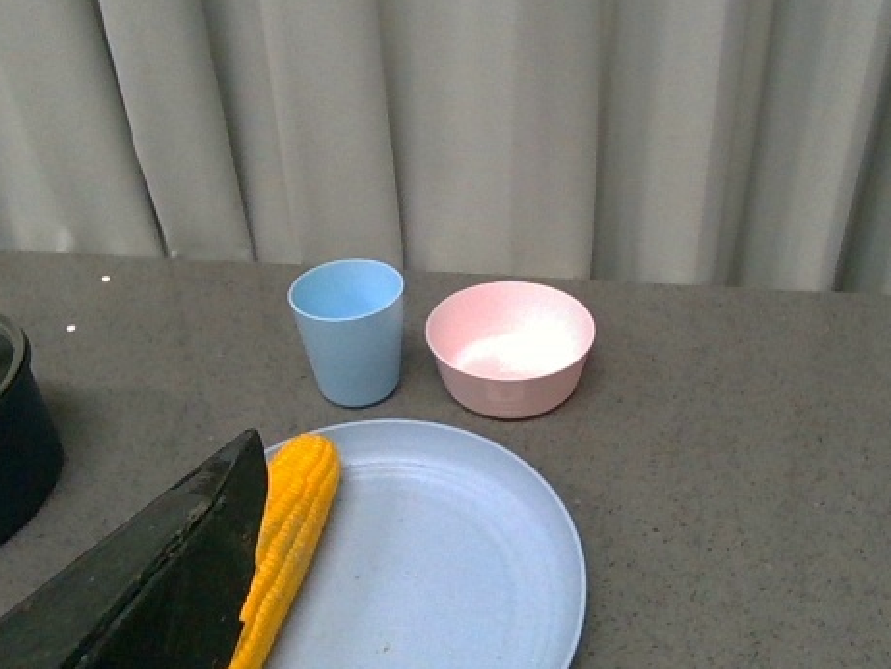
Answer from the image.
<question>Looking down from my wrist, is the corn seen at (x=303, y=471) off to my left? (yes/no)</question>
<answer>Yes.</answer>
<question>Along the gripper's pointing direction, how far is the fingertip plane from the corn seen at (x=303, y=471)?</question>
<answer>24.0 cm.</answer>
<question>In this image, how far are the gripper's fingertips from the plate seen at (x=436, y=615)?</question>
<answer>33.3 cm.</answer>
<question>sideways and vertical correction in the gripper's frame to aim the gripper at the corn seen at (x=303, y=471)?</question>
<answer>12.1 cm left, then 23.8 cm down.</answer>
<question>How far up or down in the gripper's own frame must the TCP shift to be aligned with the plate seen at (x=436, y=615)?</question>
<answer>27.8 cm down.</answer>
